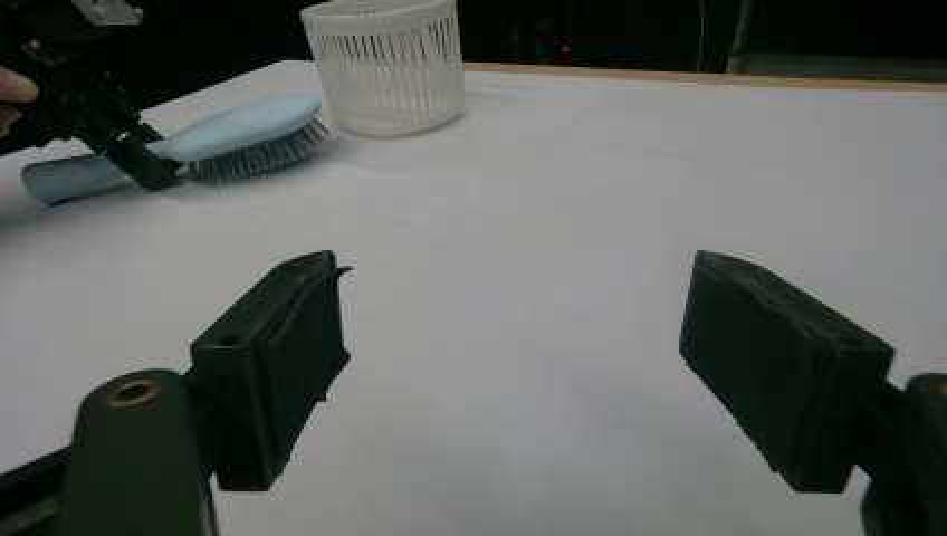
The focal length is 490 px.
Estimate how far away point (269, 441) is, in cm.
7.0
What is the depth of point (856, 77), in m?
1.34
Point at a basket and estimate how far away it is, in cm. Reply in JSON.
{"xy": [385, 61], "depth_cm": 36.1}
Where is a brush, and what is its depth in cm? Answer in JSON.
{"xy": [211, 135], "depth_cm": 34.4}
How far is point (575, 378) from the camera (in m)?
0.18
